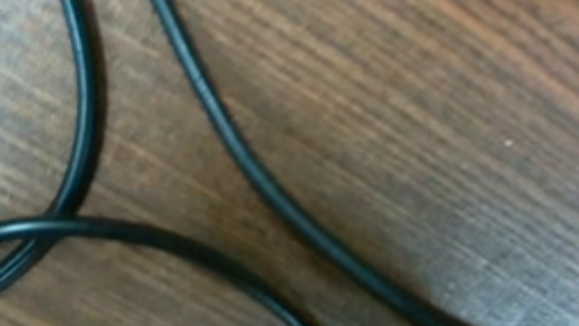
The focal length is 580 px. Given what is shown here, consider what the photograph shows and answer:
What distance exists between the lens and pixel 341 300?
107mm

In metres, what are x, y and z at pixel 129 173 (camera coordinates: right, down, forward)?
(-0.028, 0.002, 0.095)

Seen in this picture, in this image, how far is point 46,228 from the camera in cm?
9.0

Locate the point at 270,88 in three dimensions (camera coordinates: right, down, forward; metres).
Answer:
(-0.004, -0.013, 0.099)

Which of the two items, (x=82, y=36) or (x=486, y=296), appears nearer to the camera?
(x=82, y=36)

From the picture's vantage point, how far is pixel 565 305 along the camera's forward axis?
11.7cm

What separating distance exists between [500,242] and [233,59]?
60mm

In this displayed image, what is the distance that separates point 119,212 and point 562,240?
82 millimetres

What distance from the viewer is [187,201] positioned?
3.87 inches

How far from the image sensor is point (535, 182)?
113 mm

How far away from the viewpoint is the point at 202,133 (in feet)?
0.320

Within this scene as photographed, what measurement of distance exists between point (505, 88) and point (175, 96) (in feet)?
0.194

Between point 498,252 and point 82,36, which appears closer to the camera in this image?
point 82,36

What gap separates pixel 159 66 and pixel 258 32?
0.058ft

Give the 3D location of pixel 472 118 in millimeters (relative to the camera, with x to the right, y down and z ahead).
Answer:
(32, -8, 108)

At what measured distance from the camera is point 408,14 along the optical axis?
0.103m

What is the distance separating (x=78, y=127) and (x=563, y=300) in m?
0.096

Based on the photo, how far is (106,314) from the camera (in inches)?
3.83

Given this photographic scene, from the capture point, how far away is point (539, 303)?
116 millimetres
